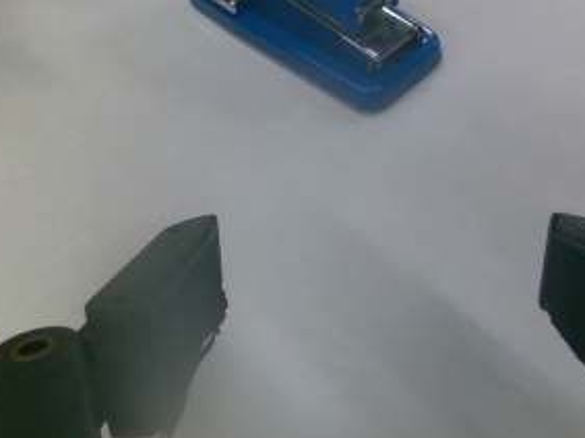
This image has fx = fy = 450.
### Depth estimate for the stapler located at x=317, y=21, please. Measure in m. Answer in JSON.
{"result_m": 0.184}

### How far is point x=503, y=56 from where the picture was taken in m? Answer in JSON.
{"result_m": 0.184}

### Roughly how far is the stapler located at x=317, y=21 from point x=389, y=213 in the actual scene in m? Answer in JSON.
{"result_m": 0.088}

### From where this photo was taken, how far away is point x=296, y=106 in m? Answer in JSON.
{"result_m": 0.191}

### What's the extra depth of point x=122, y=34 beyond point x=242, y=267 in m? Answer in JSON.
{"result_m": 0.076}

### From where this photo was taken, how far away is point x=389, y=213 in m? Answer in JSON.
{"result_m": 0.158}

